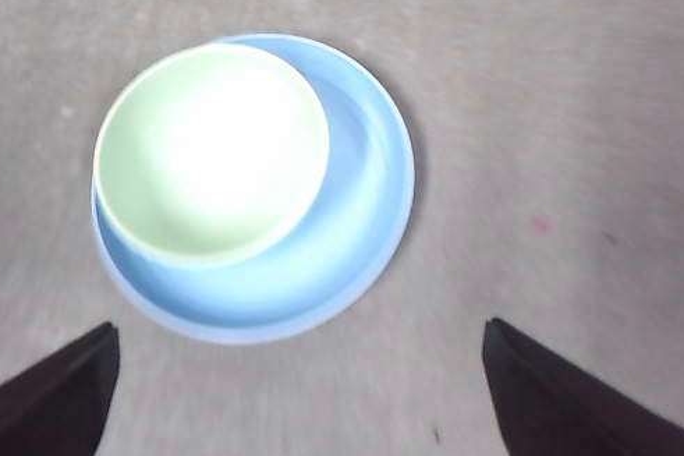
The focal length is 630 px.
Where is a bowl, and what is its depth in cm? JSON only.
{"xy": [211, 152], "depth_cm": 42.4}
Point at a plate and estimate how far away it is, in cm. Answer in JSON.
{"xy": [353, 221], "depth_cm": 38.9}
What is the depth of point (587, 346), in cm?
34.6
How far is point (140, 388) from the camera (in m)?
0.369
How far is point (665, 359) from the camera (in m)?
0.338
